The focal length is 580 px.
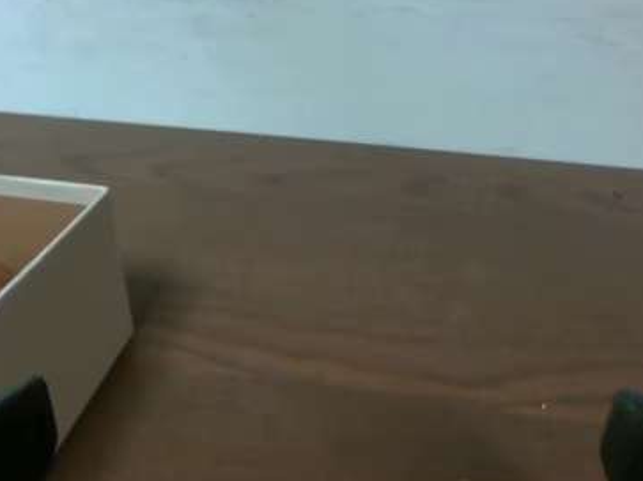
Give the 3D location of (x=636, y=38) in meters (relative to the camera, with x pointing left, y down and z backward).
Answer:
(-0.285, -0.183, -0.507)

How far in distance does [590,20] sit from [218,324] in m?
0.42

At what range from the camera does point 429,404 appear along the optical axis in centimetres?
31.3

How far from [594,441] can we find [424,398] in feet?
0.29

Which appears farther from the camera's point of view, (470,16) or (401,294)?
(470,16)

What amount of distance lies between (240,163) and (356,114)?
133mm

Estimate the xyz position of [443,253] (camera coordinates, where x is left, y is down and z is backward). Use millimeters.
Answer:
(-93, 10, -436)

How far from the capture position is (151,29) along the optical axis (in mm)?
576

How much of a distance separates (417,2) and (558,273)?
27.6 cm

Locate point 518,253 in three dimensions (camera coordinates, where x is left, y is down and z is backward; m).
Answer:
(-0.151, 0.010, -0.440)

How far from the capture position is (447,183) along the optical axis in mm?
537

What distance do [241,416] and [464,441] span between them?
0.12 metres

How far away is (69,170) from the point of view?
53.0 cm

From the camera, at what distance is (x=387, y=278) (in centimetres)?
40.7

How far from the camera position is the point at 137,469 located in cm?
27.5

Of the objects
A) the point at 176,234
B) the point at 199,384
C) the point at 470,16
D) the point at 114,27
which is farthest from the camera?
the point at 114,27

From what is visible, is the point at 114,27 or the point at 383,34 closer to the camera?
the point at 383,34

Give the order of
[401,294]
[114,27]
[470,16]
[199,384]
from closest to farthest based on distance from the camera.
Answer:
[199,384] → [401,294] → [470,16] → [114,27]

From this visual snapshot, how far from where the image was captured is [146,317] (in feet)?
1.19

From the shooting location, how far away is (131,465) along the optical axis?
27.5 centimetres

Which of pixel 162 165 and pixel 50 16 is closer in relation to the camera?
pixel 162 165

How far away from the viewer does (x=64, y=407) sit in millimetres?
278

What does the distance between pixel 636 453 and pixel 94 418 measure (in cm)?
27.5
